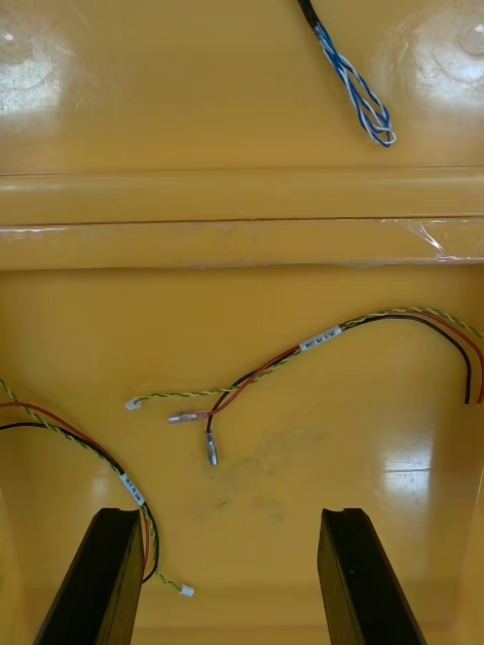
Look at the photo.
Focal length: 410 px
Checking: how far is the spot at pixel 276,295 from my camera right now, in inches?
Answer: 8.4 inches.
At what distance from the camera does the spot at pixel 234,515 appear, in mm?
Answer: 255 millimetres.
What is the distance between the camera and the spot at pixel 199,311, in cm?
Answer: 21.5 centimetres.
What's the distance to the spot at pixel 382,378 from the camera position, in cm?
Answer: 23.0 centimetres.
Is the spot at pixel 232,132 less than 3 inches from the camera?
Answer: No.
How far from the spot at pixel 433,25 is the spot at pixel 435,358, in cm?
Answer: 16.1 centimetres.
